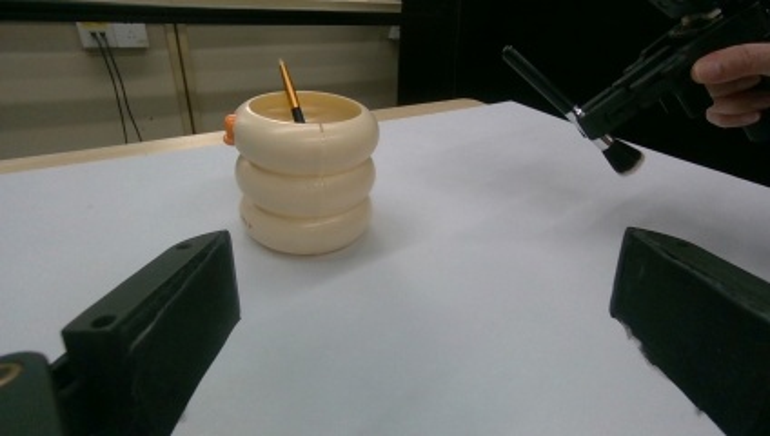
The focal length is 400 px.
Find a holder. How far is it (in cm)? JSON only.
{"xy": [306, 173], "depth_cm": 25.2}
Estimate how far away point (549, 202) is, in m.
0.400
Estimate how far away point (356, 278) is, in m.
0.277
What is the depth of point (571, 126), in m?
0.622
